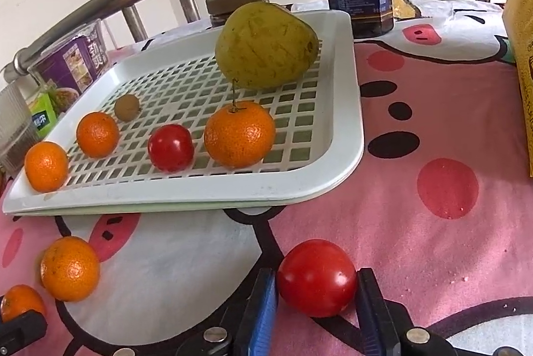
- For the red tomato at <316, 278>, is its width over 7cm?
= nope
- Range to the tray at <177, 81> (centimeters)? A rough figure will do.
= 27
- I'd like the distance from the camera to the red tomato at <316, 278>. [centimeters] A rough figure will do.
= 11
